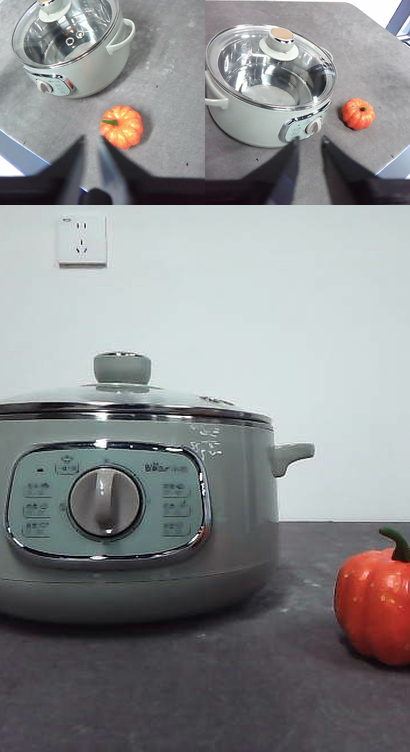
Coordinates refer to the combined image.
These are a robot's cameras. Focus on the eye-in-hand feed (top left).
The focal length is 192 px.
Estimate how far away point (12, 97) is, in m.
0.540
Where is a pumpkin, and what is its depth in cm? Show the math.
Position in the image: (122, 126)
Opposite edges: (102, 118), (141, 133)
Size in pixels = √((141 - 102)² + (133 - 118)²) = 42 px
Actual size ≈ 7.7 cm
Depth = focal length × actual size / size in pixels = 192 × 7.7 / 42 = 35.2 cm
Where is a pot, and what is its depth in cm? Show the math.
Position in the image: (89, 76)
Opposite edges: (12, 49), (130, 49)
Size in pixels = 130 - 12 = 118 px
Actual size ≈ 25.6 cm
Depth = focal length × actual size / size in pixels = 192 × 25.6 / 118 = 41.7 cm
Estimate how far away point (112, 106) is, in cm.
42.7
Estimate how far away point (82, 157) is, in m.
0.116
